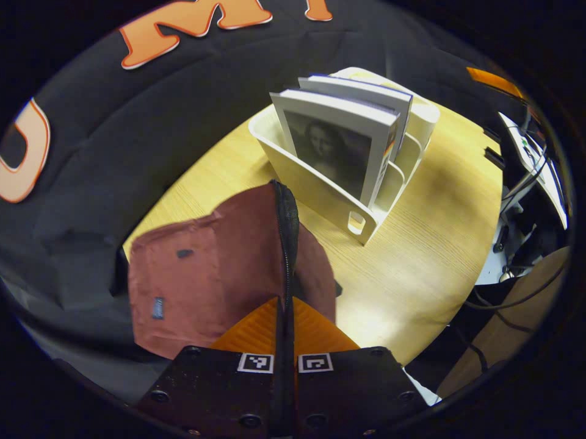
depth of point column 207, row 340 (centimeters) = 22.7
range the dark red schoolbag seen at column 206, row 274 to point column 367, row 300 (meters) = 0.283
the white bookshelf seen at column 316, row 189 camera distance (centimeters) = 28.6
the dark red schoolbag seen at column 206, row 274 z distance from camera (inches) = 11.2
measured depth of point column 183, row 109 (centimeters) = 33.4
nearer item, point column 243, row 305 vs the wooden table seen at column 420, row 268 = point column 243, row 305
